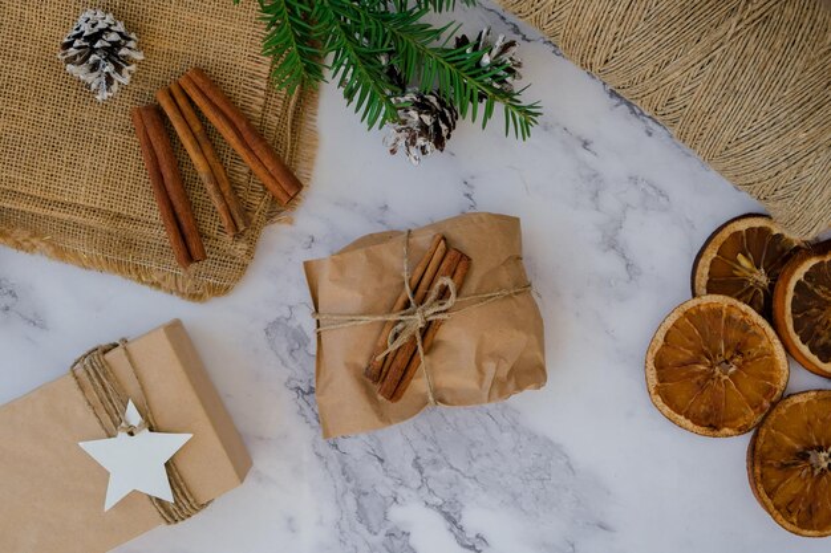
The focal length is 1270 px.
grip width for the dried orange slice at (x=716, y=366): 0.07 m
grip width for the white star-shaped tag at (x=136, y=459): 0.05 m
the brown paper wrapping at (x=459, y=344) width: 0.10 m
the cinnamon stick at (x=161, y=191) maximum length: 0.08 m
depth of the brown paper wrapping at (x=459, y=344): 0.58 m
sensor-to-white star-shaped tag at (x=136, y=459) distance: 0.58 m
